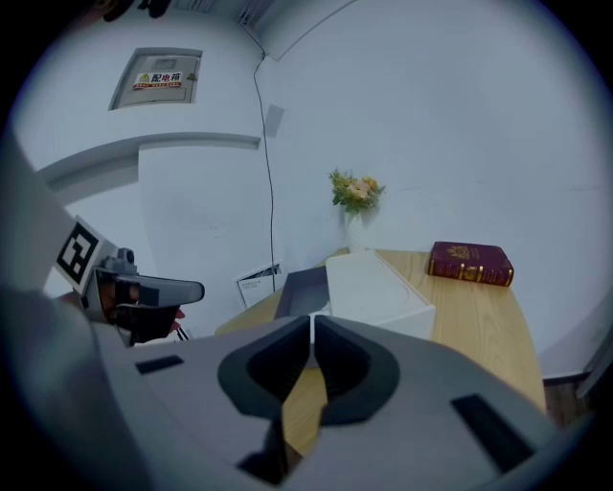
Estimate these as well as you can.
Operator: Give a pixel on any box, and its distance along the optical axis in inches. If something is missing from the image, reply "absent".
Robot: (x=302, y=288), 15.9 inches
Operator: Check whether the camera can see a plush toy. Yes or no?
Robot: No
